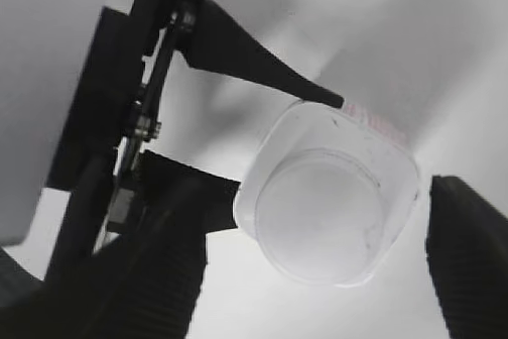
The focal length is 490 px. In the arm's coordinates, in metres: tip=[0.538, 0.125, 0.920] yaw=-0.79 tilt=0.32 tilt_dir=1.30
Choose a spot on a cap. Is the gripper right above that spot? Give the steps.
Cap: at (319, 214)
Spot straight below the gripper: (331, 182)
Error right in the picture ~ -0.003 m
Error up in the picture ~ -0.009 m
Picture right, in the arm's axes = (cos(yaw), sin(yaw)) = (cos(-0.79), sin(-0.79)) = (0.704, -0.710)
Picture up, in the arm's axes = (-sin(yaw), cos(yaw)) = (0.710, 0.704)
Move = error right * picture right + error up * picture up = -0.003 * (0.704, -0.710) + (-0.009) * (0.710, 0.704) = (-0.009, -0.004) m
New position = tip + move = (0.538, 0.125) + (-0.009, -0.004) = (0.529, 0.121) m
Length of the move = sqrt((-0.009)**2 + (-0.004)**2) = 0.010 m
Lined up (within 0.02 m)? 0.010 < 0.02, so yes
